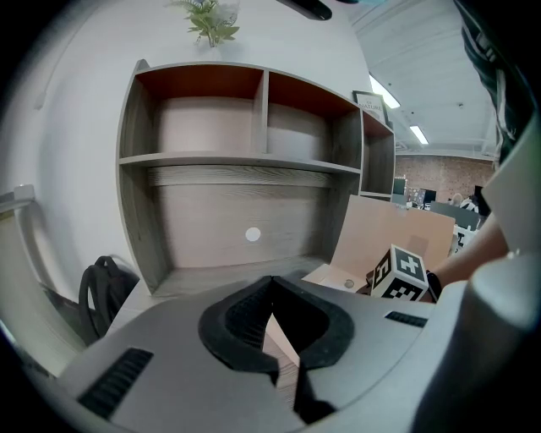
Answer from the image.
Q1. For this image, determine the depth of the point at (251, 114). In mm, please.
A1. about 347 mm

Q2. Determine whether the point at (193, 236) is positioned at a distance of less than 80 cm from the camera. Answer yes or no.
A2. yes

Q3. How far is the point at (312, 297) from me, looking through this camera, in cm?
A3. about 7 cm

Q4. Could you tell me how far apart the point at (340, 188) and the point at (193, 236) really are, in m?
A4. about 0.55 m

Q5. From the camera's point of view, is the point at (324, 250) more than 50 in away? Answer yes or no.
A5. no

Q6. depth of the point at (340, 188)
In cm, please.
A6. about 45 cm

